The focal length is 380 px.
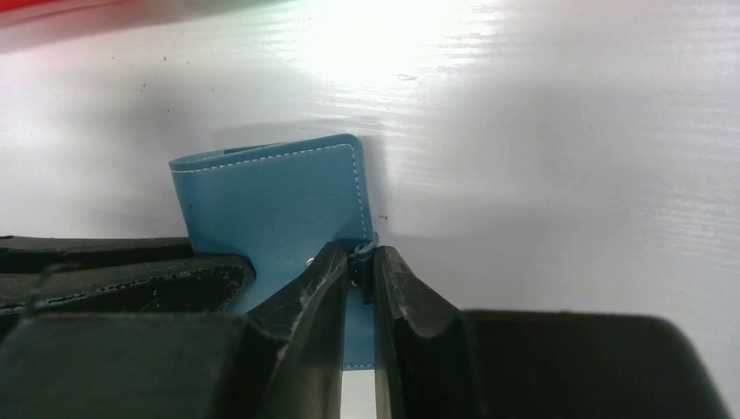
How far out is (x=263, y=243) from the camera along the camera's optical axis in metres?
0.16

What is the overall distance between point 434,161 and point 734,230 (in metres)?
0.11

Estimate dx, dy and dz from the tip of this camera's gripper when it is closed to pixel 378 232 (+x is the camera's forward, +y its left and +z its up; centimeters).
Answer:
(1.6, -0.7, 0.7)

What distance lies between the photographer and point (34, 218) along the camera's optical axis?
0.711ft

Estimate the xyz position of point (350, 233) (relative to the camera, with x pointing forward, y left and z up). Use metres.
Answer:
(0.151, 0.007, -0.010)

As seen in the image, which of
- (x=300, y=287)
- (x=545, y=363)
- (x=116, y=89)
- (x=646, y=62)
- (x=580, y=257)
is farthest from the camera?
(x=116, y=89)

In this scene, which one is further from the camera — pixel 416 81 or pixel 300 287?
pixel 416 81

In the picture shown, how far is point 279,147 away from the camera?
0.471 feet

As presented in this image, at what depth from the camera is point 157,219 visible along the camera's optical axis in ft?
0.64

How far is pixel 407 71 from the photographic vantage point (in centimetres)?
14.3

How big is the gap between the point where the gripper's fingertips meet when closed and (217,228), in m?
0.06

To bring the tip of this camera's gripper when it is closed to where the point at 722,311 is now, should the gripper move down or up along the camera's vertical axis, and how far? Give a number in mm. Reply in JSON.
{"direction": "down", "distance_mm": 20}

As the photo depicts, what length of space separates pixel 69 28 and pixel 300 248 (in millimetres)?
151

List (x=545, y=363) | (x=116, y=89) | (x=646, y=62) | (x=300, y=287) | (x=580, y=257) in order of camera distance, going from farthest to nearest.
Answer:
(x=116, y=89) > (x=580, y=257) > (x=646, y=62) > (x=300, y=287) > (x=545, y=363)

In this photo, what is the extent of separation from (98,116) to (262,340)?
0.648 ft

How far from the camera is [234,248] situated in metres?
0.16

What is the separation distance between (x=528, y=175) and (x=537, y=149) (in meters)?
0.01

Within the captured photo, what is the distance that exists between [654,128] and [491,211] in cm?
6.1

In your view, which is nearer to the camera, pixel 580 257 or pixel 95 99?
pixel 580 257

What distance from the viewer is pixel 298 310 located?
0.08 metres

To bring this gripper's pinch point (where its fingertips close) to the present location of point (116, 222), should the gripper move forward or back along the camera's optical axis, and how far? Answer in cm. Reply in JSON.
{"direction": "forward", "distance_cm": 5.2}

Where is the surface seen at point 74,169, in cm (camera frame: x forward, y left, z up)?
(19.8, 15.6, 2.0)

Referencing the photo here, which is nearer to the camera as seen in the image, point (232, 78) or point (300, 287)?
point (300, 287)

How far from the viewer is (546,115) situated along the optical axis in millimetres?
135

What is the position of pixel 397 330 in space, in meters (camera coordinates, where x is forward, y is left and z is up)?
(0.069, -0.006, -0.022)

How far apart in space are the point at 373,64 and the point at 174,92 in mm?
94

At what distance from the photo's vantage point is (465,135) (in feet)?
0.47
